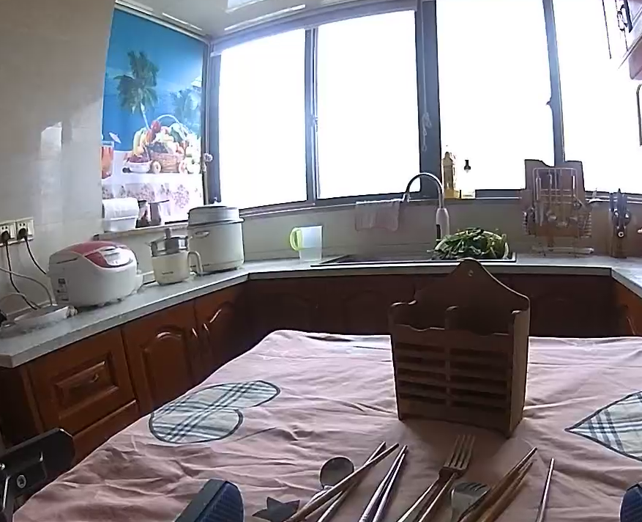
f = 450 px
[request] How much distance separates the camera from pixel (193, 455)?
A) 0.46 meters B) 0.84 meters
[reply] A) 0.46 meters
[request] How much distance separates the camera from pixel (429, 131)?
A) 2.27 meters B) 1.39 meters C) 0.52 meters D) 0.85 meters
[reply] A) 2.27 meters
[request] How much distance separates the camera from pixel (146, 15)?
A) 3.63 meters B) 2.14 meters C) 10.41 meters D) 6.15 meters
[reply] B) 2.14 meters
[request] How much distance separates the camera from pixel (419, 83)?
A) 3.35 meters B) 2.27 meters C) 1.54 meters D) 4.93 meters
[reply] B) 2.27 meters
[request] How much distance separates the camera from pixel (408, 28)?
A) 2.28 meters B) 1.19 meters C) 4.37 meters D) 8.39 meters
[reply] A) 2.28 meters
[request] How much distance separates the camera from pixel (250, 380)?
A) 0.69 meters B) 0.36 meters C) 0.19 meters
[reply] A) 0.69 meters
